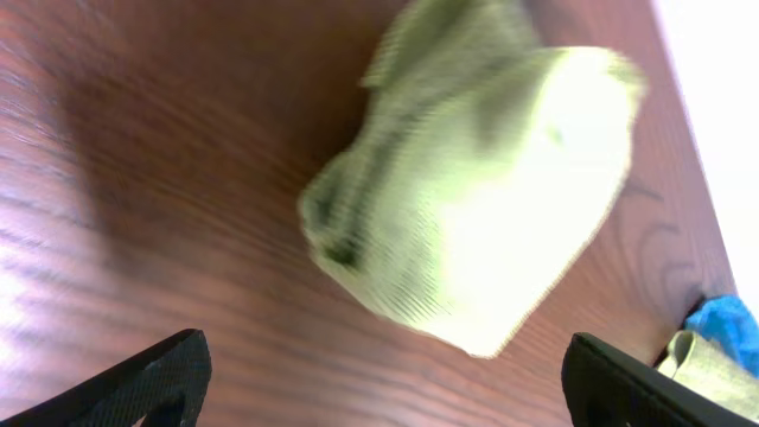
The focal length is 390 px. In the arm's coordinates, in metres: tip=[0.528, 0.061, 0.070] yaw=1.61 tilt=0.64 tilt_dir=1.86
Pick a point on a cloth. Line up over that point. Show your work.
Cloth: pixel (463, 102)
Where the gripper would land: (267, 248)
Offset right in the picture ≈ 0.057 m
Offset up in the picture ≈ 0.058 m
Picture right, in the arm's axes = (cos(yaw), sin(yaw)) = (cos(1.61), sin(1.61)) = (-0.039, 0.999)
Picture up, in the arm's axes = (-sin(yaw), cos(yaw)) = (-0.999, -0.039)
Move = offset right × picture right + offset up × picture up = 0.057 × (-0.039, 0.999) + 0.058 × (-0.999, -0.039) = (-0.060, 0.055) m
New position = tip + move = (0.528, 0.061) + (-0.060, 0.055) = (0.468, 0.116) m
Distance to move = √((-0.060)² + 0.055²) = 0.081 m
Lined up before moving (within 0.02 m)? 0.081 ≥ 0.02, so no
